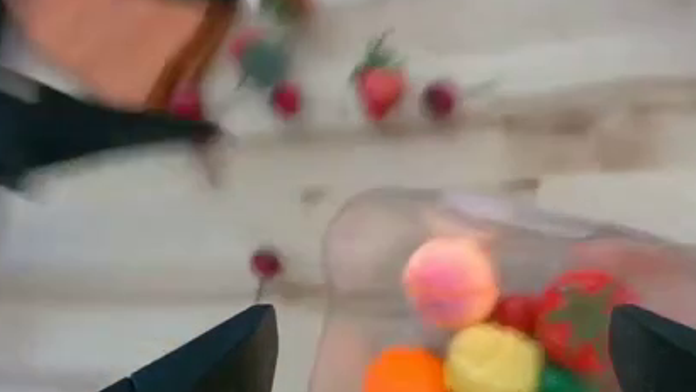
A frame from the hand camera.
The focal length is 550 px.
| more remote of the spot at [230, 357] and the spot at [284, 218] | the spot at [284, 218] |
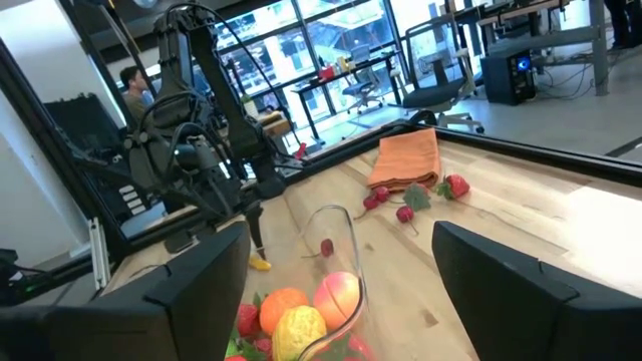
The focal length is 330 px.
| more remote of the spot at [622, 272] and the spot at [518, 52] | the spot at [518, 52] |
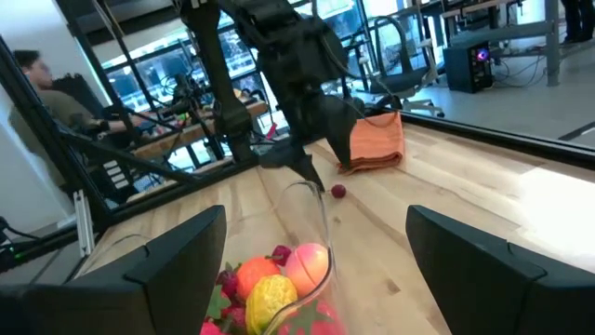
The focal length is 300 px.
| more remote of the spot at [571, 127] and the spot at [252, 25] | the spot at [571, 127] |
